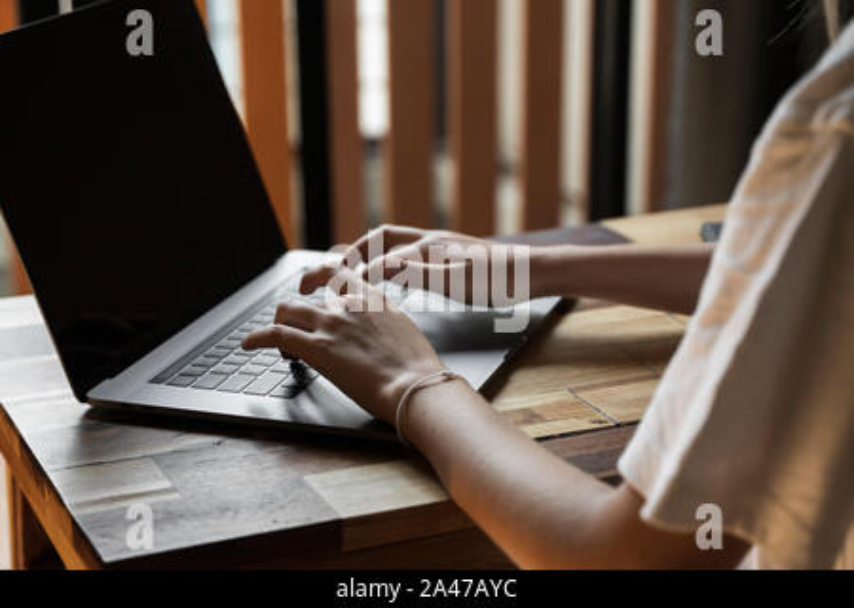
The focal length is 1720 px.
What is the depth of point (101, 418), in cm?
132.6
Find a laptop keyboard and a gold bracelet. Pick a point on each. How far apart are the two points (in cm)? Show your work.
Laptop keyboard: at (253, 363), depth ≈ 137.5 cm
Gold bracelet: at (412, 390), depth ≈ 125.1 cm
Offset in the image plane ≈ 12.9 cm
Depth offset = 137.5 - 125.1 = 12.4 cm
Distance = √(offset in the image plane² + depth offset²) = √(12.9² + 12.4²) = 17.9 cm
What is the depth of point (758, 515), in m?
1.063
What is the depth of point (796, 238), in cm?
101.5
